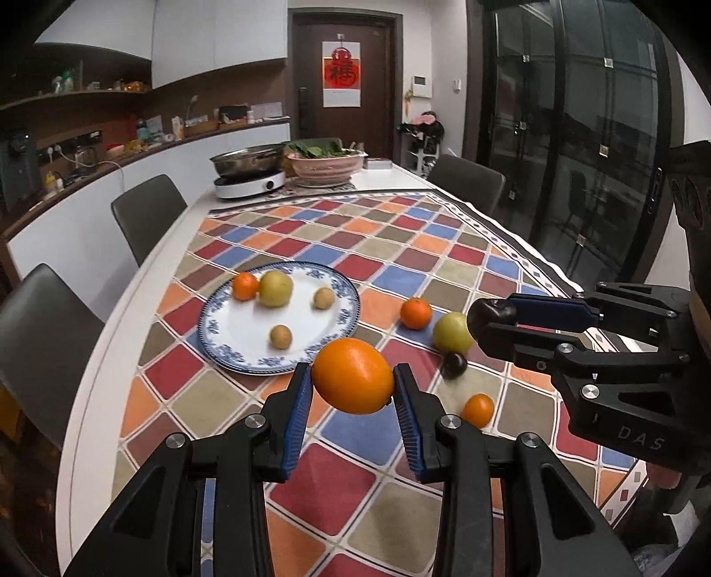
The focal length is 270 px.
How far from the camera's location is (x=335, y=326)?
0.325 metres

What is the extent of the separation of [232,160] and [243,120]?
4.523 feet

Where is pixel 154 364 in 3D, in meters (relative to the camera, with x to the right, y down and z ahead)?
(-0.255, 0.080, 0.278)

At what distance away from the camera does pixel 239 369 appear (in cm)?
26.5

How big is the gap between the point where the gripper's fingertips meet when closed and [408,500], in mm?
142

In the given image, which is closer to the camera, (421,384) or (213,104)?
(421,384)

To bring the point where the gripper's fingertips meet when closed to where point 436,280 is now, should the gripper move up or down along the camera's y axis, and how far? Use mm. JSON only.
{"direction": "up", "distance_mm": 68}

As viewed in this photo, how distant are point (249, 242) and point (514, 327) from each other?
525 millimetres

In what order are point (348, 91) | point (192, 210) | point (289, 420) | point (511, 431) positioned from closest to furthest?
point (289, 420) → point (511, 431) → point (192, 210) → point (348, 91)

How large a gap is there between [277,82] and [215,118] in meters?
0.556

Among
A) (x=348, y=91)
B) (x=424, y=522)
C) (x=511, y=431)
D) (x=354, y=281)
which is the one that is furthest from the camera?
(x=348, y=91)

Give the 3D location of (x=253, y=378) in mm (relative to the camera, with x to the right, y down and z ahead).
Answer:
(-106, 83, 273)

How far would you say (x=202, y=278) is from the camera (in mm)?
427

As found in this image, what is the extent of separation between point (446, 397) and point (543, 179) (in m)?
1.587

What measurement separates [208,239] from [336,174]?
17.61 inches

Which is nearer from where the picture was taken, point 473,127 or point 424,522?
point 424,522

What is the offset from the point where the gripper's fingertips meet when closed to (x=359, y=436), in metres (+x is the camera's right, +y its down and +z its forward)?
(0.007, 0.087, 0.094)

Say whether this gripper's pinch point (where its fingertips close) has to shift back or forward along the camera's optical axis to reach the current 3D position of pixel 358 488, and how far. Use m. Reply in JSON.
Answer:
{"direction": "forward", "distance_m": 0.056}

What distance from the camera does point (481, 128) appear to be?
1.530m

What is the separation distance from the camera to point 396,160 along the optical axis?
7.239 ft

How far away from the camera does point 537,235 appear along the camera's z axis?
131.6cm

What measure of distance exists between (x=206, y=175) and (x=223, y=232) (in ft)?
4.969

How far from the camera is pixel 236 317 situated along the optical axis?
0.346 metres

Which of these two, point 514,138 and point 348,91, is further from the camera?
point 348,91

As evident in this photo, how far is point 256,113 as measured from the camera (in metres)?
1.642

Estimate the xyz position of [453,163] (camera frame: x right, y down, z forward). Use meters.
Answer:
(0.372, -0.514, 0.868)

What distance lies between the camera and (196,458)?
2.49 inches
